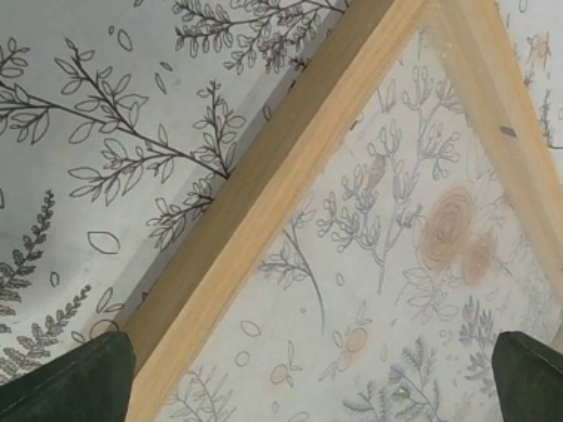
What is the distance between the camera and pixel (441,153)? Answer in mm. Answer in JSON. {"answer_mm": 258}
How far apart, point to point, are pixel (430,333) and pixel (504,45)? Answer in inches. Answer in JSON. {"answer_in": 5.3}
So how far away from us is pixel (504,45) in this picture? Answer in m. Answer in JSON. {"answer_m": 0.243}
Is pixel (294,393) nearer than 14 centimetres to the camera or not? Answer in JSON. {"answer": false}
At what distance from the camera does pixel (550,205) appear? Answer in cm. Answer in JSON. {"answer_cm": 30.9}
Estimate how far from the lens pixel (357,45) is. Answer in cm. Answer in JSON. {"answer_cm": 19.0}
